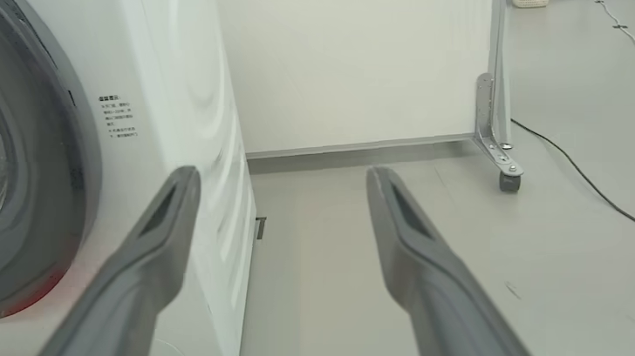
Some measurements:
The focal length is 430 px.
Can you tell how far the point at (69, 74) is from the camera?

38.0 cm

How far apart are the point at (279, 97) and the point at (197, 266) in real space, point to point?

66.3 cm

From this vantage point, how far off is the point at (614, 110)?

135.2 cm

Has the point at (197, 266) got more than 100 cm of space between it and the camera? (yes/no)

No

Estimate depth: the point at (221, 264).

61.6 cm

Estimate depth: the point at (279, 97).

108.5 cm

